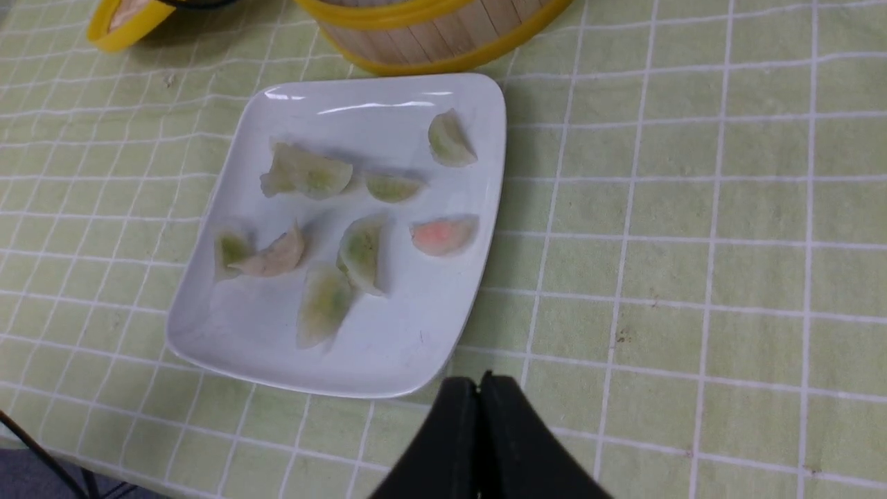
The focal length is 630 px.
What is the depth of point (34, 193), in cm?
62.8
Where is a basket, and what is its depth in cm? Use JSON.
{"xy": [411, 37], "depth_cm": 44.1}
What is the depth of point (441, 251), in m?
0.408
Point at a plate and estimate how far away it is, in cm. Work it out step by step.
Location: (355, 120)
Opposite edges: (298, 390), (386, 78)
Size in the image = √((386 - 298)² + (390 - 78)²) = 324 px
Real size ≈ 23.9 cm
Distance = focal length × real size / size in the image = 630 × 23.9 / 324 = 46.5 cm
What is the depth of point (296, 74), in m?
0.548
